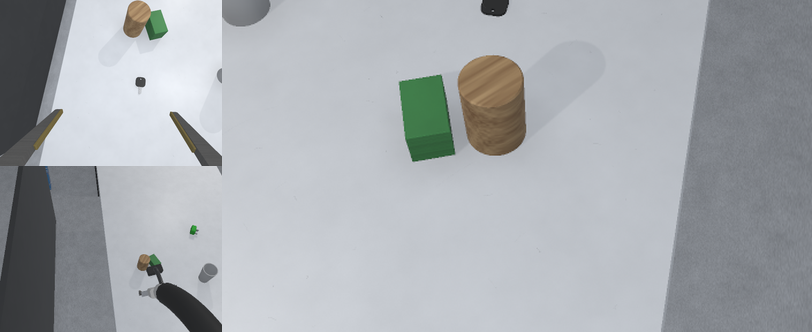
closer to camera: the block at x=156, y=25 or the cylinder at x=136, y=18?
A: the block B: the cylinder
B
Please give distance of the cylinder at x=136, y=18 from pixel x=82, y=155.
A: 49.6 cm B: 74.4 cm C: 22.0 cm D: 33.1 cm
D
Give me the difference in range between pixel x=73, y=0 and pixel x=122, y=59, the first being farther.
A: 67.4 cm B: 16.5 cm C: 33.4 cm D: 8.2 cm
A
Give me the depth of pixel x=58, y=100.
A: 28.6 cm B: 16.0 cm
A
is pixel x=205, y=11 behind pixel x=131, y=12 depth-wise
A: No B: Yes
B
